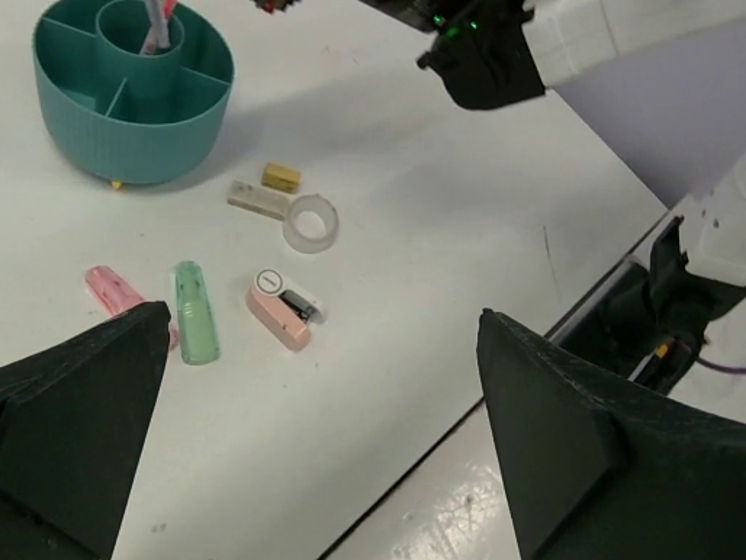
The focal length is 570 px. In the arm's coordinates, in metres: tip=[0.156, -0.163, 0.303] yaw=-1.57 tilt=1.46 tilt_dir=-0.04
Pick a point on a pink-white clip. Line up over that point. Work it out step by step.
Pink-white clip: at (112, 290)
Where the gripper would land: (179, 500)
Offset right in the image ≈ -0.072 m
Offset up in the image ≈ 0.141 m
Image right, in the arm's axes = (cos(yaw), sin(yaw)) = (cos(-1.57), sin(-1.57)) = (0.001, -1.000)
Image up, in the arm's axes = (-sin(yaw), cos(yaw)) = (1.000, 0.001)
Move = offset right * image right + offset up * image up = -0.072 * (0.001, -1.000) + 0.141 * (1.000, 0.001) = (0.141, 0.072) m
Goal = tip + move = (0.156, -0.163) + (0.141, 0.072) = (0.297, -0.091) m
Distance to move = sqrt(0.141^2 + 0.072^2) = 0.158 m
Already lined up (within 0.02 m)? 0.158 >= 0.02, so no
